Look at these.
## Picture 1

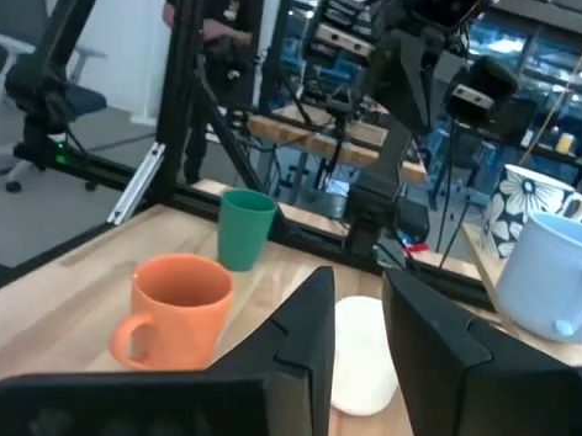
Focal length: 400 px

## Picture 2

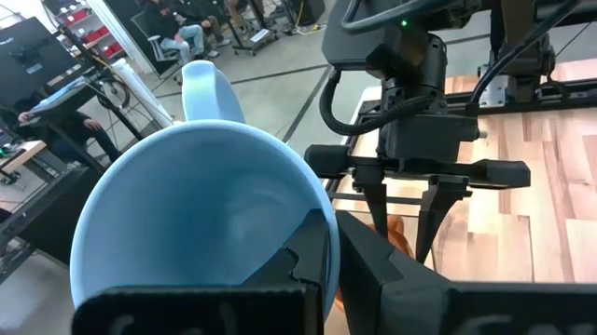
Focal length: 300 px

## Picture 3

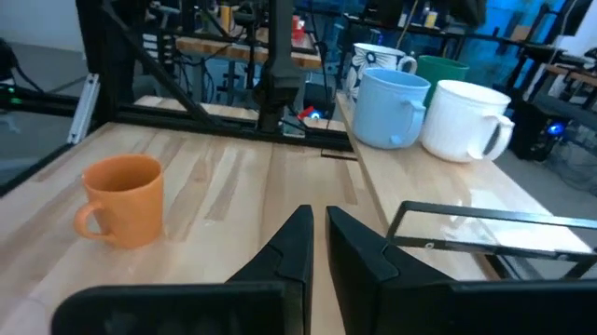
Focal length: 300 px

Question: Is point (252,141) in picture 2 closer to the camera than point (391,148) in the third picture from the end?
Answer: Yes

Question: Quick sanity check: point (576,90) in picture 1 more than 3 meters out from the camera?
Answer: Yes

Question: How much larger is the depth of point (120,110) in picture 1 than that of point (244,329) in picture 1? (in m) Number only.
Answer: 3.506

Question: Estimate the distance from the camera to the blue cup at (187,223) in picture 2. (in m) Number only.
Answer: 0.137

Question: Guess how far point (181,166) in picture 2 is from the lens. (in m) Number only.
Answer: 0.118

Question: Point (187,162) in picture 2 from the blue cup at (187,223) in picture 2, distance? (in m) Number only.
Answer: 0.035

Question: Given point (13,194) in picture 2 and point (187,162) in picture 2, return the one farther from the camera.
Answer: point (13,194) in picture 2

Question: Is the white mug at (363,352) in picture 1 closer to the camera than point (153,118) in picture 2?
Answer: Yes

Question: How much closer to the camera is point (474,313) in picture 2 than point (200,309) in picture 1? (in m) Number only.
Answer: 0.302

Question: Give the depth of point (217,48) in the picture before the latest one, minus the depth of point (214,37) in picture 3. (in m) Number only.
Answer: 3.836

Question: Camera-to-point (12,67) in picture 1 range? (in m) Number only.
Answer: 0.705

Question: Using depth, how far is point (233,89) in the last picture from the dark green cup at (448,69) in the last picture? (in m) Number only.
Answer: 2.583

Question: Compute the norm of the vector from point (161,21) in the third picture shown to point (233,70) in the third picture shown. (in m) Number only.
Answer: 1.056

